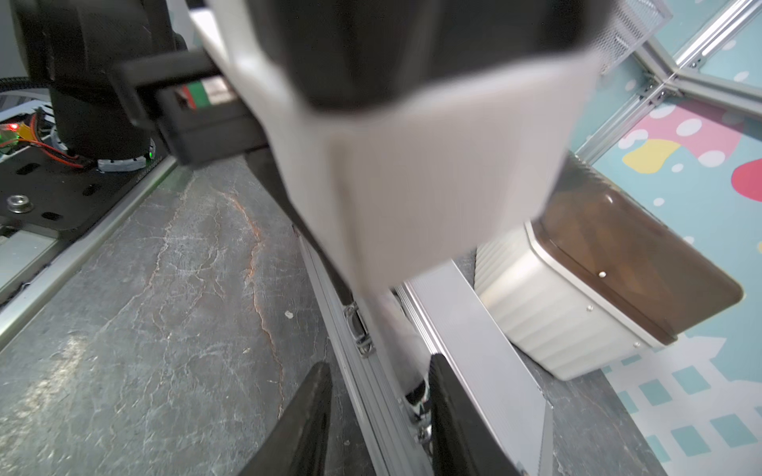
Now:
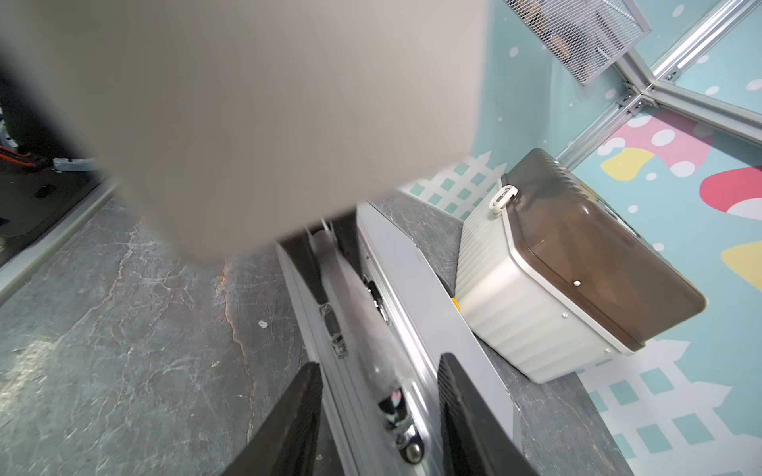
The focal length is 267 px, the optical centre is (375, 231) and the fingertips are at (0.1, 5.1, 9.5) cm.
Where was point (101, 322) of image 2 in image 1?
[143, 309]
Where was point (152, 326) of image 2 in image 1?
[188, 314]
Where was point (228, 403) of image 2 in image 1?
[259, 388]
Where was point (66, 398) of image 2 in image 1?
[115, 376]
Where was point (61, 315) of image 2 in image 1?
[108, 302]
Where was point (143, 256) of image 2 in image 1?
[178, 250]
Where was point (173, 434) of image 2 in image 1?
[210, 413]
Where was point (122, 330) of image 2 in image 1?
[161, 317]
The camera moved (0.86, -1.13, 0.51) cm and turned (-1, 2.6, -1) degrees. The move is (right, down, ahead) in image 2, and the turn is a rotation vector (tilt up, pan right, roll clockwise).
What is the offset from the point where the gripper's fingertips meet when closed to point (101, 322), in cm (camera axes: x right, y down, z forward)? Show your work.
In image 1: (143, 309)
Lens distortion: small
With the camera's turn undone = (143, 309) rotated by (1, -2.6, 1) degrees = (121, 303)
Parallax in x = 121 - 101 = 20 px
Pixels from centre = 121 - 375 = -254 px
Depth = (focal length * move right - pixels from centre * move ahead) / parallax = (267 * 0.86 - (-254) * 0.51) / 20 = (229.62 - (-129.54)) / 20 = 359.16 / 20 = 18.0 cm
Right of the camera ~ -18.5 cm
Down from the camera ~ 5.8 cm
From the fingertips = (right, down, depth) - fingertips = (-18.5, 5.8, 18.0) - (0.1, 5.1, 9.5) = (-18.6, 0.7, 8.5) cm
Between the fingers? no
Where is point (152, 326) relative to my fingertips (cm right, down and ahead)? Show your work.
In image 1: (188, 314)
Lens distortion: small
With the camera's turn undone = (188, 314) rotated by (1, -2.6, 1) degrees = (169, 308)
Parallax in y = 308 - 326 = -18 px
Pixels from centre = 308 - 231 = 77 px
Depth = (focal length * move down - pixels from centre * move ahead) / parallax = (267 * (-1.13) - 77 * 0.51) / (-18) = (-301.71 - 39.27) / (-18) = -340.98 / (-18) = 18.9 cm
Right of the camera ~ -15.8 cm
Down from the camera ~ 6.3 cm
From the fingertips = (right, down, depth) - fingertips = (-15.8, 6.3, 18.9) - (0.1, 5.1, 9.5) = (-15.9, 1.2, 9.4) cm
Between the fingers? no
